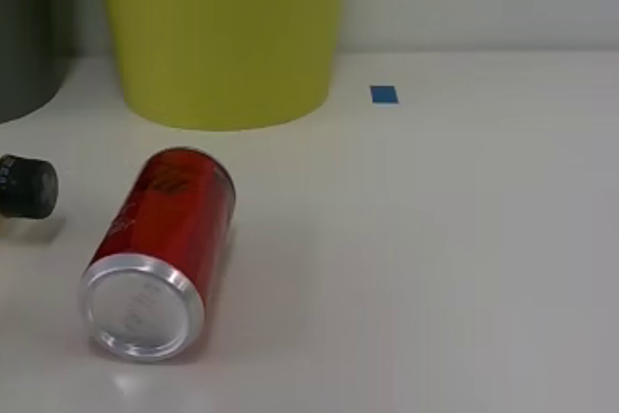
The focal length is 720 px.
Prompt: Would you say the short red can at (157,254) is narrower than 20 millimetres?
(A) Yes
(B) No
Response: (B)

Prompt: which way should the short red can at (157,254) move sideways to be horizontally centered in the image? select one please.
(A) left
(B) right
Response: (B)

